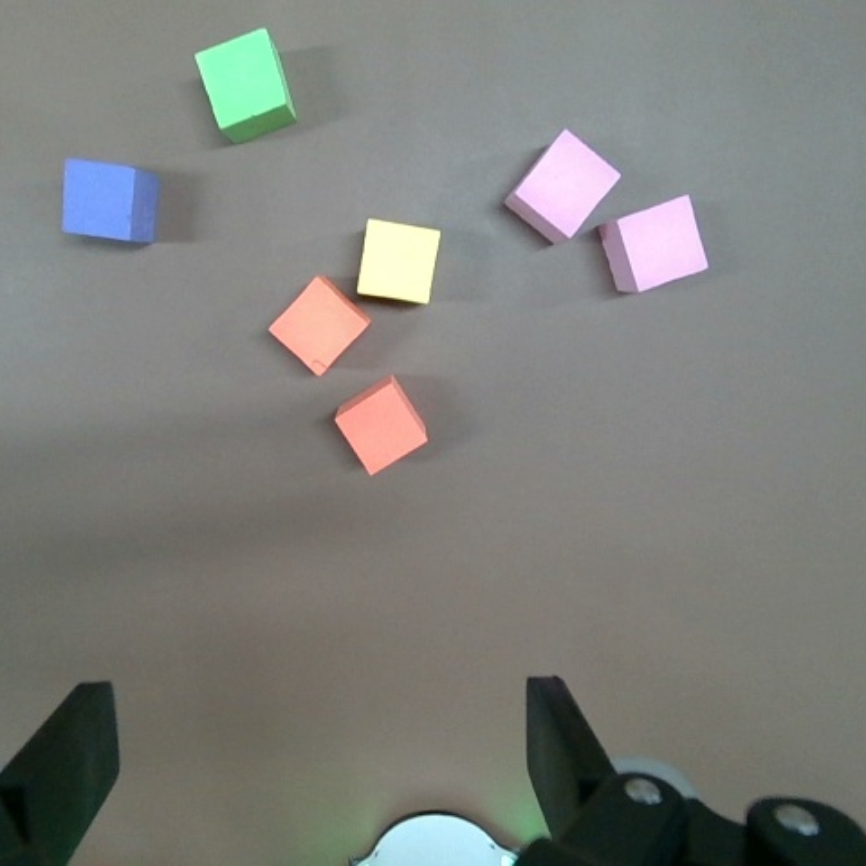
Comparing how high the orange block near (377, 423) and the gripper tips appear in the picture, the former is higher.
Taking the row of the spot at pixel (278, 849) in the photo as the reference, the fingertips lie above it.
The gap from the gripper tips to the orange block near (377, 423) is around 44.1 cm.
